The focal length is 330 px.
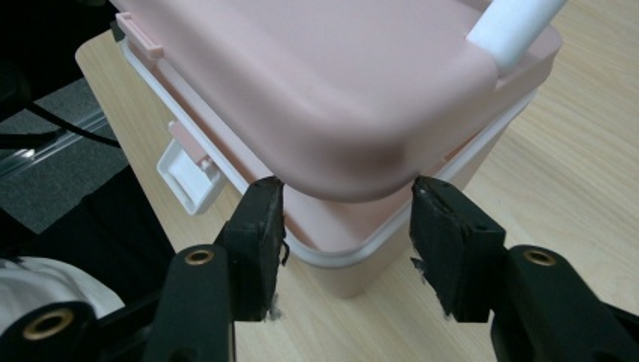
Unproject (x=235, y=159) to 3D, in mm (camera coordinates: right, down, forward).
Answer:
(-45, -12, 179)

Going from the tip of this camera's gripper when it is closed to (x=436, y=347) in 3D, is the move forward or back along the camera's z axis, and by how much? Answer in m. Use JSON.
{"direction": "forward", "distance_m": 0.115}

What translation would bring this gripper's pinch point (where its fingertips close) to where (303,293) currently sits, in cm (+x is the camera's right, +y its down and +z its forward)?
(-2.1, 8.1, 14.2)

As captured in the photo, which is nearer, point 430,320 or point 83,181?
point 430,320

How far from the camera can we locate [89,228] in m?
0.361

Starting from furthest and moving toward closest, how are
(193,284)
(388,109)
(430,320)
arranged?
(430,320) → (388,109) → (193,284)

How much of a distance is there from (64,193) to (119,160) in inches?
7.50

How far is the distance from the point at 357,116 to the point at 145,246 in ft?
1.083

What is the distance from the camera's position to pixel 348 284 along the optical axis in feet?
0.658

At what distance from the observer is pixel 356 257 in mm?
142

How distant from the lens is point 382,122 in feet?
0.350

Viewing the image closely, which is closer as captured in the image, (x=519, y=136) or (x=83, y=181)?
(x=519, y=136)

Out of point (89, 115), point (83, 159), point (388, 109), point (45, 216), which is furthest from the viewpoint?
point (89, 115)

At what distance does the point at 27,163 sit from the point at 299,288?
126.1cm

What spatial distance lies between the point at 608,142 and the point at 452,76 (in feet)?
0.907

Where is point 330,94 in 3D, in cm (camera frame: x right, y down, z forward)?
(0.4, -2.7, 10.4)

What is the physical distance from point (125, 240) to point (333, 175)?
33.1cm

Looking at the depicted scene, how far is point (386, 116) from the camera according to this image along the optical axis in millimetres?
107

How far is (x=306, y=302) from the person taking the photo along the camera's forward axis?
0.823 feet

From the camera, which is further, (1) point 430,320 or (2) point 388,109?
(1) point 430,320

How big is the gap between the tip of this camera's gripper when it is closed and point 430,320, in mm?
171

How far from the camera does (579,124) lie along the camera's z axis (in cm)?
29.2

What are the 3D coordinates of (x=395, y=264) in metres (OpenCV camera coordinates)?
(0.060, 0.066, 0.256)

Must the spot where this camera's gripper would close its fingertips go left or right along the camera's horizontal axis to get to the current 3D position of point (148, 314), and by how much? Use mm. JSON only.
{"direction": "left", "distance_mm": 43}

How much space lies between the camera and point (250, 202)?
8.5 cm

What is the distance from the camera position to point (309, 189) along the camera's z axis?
0.318 ft

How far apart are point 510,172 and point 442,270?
24.0cm
